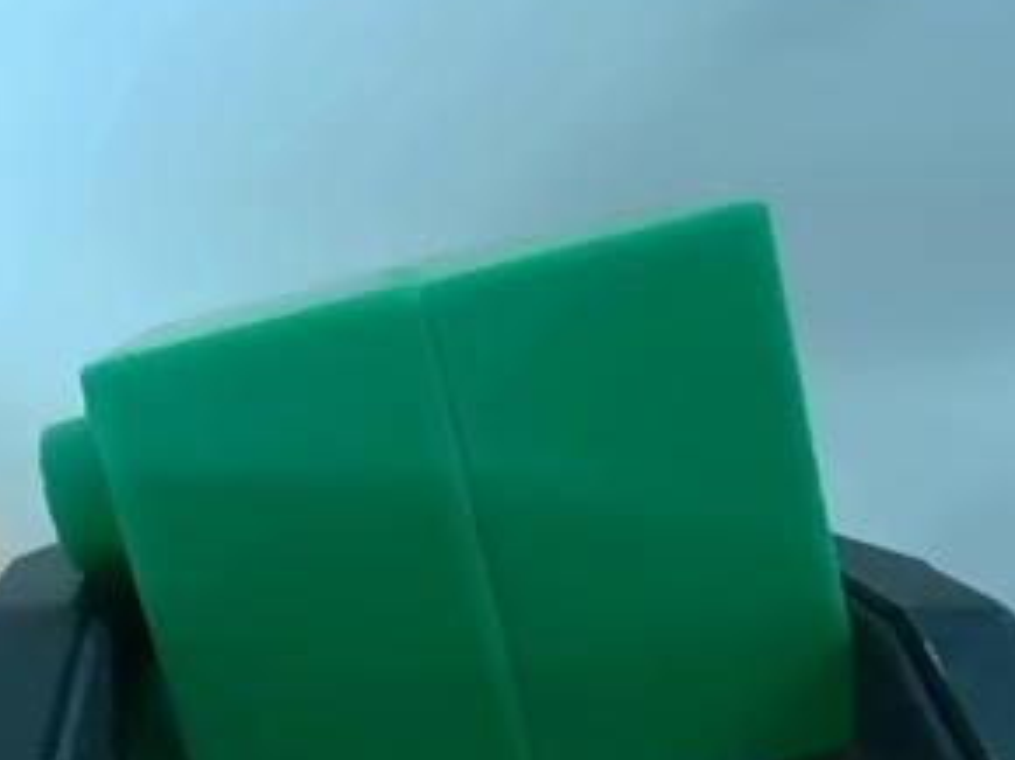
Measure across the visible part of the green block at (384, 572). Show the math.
Actual span ≈ 3.9 cm
Opposite edges: (147, 628), (816, 473)
Span in pixels = √((816 − 147)² + (628 − 473)²) = 687 px
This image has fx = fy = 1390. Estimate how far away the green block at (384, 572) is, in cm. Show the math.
Distance from the camera = focal length × actual span / span in pixels = 1390 × 3.9 / 687 = 7.9 cm
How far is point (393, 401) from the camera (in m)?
0.08
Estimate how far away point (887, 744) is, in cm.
7.5
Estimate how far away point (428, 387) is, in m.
0.08
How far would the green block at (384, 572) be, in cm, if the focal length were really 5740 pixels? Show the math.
Distance from the camera = focal length × actual span / span in pixels = 5740 × 3.9 / 687 = 32.6 cm
